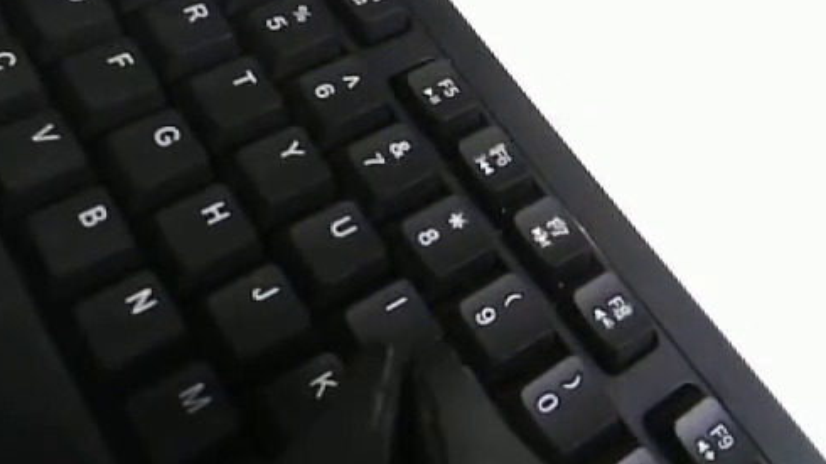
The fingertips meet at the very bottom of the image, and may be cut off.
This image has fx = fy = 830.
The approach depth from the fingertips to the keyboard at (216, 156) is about 5.5 centimeters.
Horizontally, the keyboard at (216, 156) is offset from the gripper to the left.
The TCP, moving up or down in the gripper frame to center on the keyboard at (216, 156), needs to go 2.8 centimeters up.
